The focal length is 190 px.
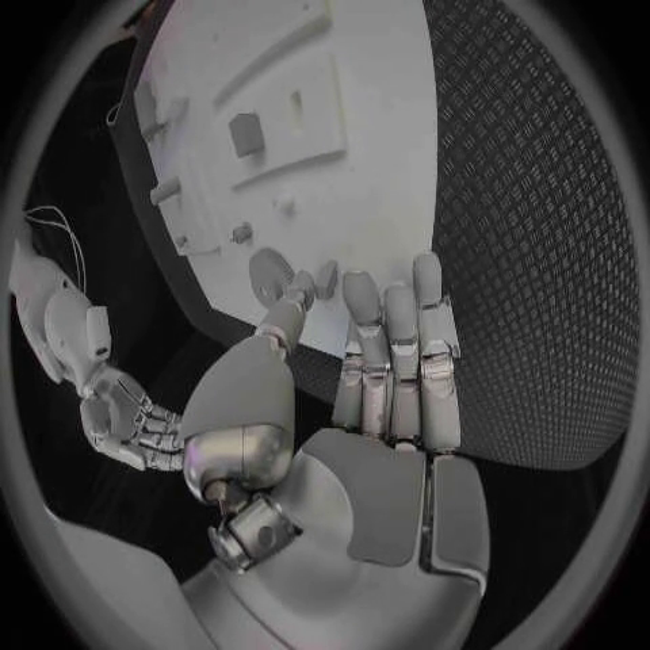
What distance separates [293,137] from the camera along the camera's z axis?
0.298ft

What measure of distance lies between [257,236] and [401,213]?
0.130 meters

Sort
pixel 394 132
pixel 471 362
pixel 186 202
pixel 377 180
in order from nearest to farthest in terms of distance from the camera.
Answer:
1. pixel 394 132
2. pixel 377 180
3. pixel 471 362
4. pixel 186 202

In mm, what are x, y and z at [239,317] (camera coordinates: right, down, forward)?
(-151, -11, 291)

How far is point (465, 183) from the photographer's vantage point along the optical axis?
73 millimetres

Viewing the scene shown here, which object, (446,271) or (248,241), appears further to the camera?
(248,241)

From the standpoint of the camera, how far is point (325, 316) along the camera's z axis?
182 mm

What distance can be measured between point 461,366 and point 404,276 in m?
0.092

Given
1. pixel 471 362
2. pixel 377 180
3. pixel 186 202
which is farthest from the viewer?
pixel 186 202

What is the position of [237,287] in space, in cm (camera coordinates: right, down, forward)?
(-12.5, -4.2, 23.6)

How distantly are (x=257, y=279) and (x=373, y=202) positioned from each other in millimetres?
125

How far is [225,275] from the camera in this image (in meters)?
0.235

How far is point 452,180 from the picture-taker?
77 millimetres

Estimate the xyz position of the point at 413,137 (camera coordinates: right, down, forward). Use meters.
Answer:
(0.046, -0.080, 0.071)

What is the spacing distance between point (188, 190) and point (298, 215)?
0.502ft

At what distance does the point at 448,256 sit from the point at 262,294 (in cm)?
16.8

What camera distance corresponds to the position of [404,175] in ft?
0.279

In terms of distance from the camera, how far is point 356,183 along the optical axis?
0.329ft

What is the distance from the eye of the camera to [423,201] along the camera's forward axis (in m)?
0.088

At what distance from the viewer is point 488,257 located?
0.283ft

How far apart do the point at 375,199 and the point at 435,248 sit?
0.153 feet

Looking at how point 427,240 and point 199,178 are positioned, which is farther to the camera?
point 199,178

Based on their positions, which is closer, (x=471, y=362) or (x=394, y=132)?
(x=394, y=132)
